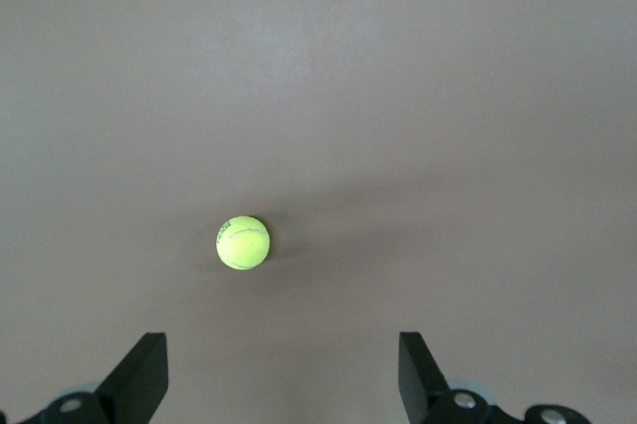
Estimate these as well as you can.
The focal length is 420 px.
After going 200mm forward, am I still short of the yellow-green tennis ball? yes
Which direction and how far sideways to align the fingertips with the yellow-green tennis ball in mm? 70 to the left
